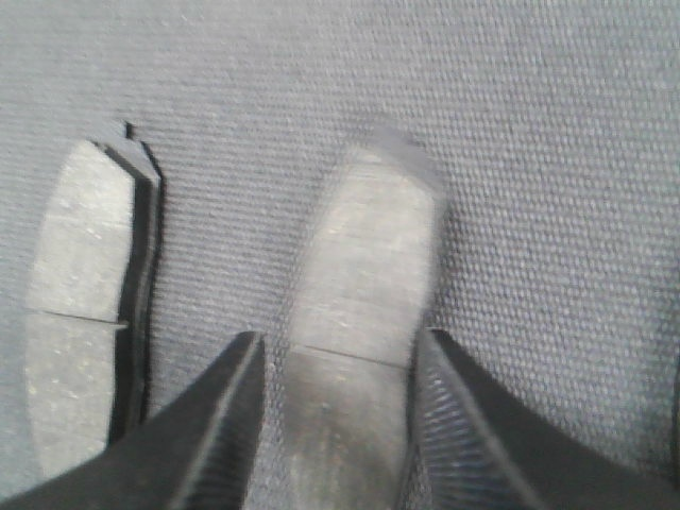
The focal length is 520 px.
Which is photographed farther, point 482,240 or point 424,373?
point 482,240

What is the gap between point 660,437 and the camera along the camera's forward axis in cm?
12.4

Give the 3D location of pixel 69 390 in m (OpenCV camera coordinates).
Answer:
(-0.081, 0.046, 0.159)

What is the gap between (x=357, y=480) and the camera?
0.124 m

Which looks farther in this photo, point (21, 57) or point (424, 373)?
point (21, 57)

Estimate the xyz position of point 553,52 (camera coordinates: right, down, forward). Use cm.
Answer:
(5.4, -4.7, 13.4)

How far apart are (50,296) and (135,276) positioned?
31 millimetres

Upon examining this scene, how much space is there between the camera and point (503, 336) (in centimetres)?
13.5

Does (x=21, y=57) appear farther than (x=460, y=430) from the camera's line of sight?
Yes

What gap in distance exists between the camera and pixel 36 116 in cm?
18.2

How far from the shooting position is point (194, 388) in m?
0.091

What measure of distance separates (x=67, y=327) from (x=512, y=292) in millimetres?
130

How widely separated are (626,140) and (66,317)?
0.163 meters

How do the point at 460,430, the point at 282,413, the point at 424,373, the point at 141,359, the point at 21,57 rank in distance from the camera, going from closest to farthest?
the point at 460,430, the point at 424,373, the point at 282,413, the point at 141,359, the point at 21,57

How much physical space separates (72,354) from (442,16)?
0.476 ft

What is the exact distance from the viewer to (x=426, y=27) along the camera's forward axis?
0.144 meters

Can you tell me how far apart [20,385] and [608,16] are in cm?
21.0

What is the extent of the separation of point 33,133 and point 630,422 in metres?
0.200

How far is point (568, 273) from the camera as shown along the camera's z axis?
5.16 inches

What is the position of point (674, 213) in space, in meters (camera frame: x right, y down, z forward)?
(0.079, -0.006, 0.125)

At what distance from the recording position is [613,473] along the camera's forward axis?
67 mm

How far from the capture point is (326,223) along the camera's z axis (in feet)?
0.449

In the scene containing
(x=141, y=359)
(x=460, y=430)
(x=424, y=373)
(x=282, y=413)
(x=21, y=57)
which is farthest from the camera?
(x=21, y=57)
